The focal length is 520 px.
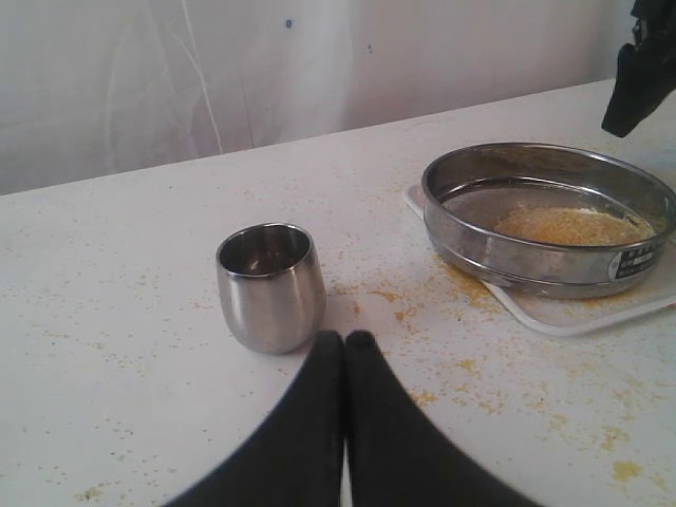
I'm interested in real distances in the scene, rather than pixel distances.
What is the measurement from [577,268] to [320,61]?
50.6 cm

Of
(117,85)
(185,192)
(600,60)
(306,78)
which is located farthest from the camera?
(600,60)

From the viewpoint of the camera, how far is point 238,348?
37.8 cm

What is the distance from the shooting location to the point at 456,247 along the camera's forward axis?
418 mm

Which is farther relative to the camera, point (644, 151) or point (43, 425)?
point (644, 151)

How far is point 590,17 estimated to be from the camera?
33.69 inches

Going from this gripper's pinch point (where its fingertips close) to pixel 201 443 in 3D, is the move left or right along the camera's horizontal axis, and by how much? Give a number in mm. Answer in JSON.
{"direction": "left", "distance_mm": 82}

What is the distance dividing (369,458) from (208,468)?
260 mm

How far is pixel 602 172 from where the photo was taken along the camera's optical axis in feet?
1.716

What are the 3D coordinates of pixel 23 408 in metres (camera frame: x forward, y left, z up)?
(0.345, 0.205, -0.117)

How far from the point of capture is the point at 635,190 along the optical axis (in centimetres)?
49.6

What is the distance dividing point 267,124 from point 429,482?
756 mm

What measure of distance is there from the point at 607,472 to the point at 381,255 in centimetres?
24.4

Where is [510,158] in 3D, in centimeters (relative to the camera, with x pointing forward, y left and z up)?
(54.5, -18.2, 7.4)

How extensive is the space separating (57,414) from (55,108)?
50.0 cm

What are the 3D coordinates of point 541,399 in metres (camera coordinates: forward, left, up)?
(0.321, -0.125, -0.104)

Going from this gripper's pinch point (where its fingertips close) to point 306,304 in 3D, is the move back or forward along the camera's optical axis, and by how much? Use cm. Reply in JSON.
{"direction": "forward", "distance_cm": 23.3}

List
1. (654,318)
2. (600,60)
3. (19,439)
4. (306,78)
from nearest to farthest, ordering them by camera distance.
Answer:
(19,439), (654,318), (306,78), (600,60)

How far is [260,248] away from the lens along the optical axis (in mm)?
387

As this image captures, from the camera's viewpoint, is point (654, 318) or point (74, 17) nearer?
point (654, 318)

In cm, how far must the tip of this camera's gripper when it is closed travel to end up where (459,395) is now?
23.3

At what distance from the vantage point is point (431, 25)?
77.3 centimetres

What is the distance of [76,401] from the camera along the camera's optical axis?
0.346 meters

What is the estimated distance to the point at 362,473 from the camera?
2.68 inches

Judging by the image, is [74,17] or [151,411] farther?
[74,17]

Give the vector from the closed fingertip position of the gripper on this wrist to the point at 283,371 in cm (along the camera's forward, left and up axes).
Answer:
(23.6, 3.8, -6.4)

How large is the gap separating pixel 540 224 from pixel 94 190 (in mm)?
517
